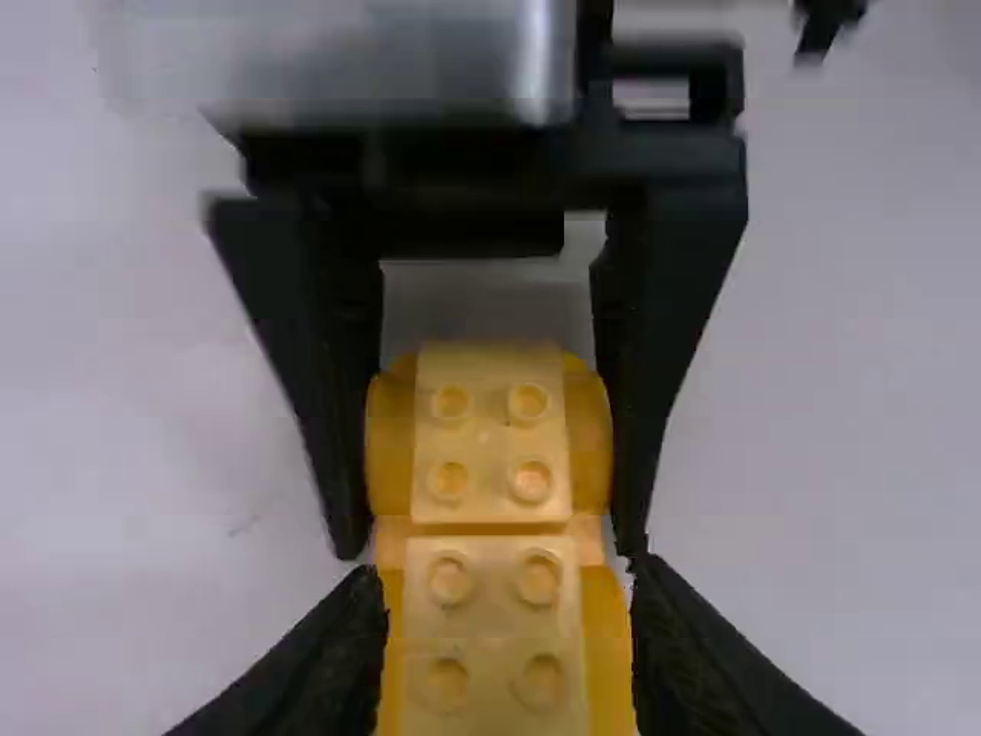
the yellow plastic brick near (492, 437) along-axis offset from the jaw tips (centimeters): 4
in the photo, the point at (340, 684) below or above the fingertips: below
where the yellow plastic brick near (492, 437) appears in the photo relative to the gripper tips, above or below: above
